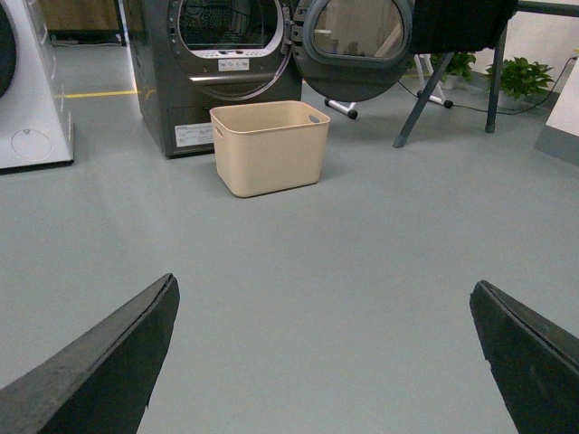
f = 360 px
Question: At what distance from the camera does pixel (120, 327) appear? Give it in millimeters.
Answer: That's 75 mm.

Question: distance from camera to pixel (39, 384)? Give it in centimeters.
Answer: 6.1 cm.

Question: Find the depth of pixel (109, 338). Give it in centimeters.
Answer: It's roughly 7.2 cm from the lens.

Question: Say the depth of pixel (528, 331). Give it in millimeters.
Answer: The camera is 78 mm from pixel (528, 331).

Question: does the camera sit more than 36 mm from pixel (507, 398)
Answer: Yes.

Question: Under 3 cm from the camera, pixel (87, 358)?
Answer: No.

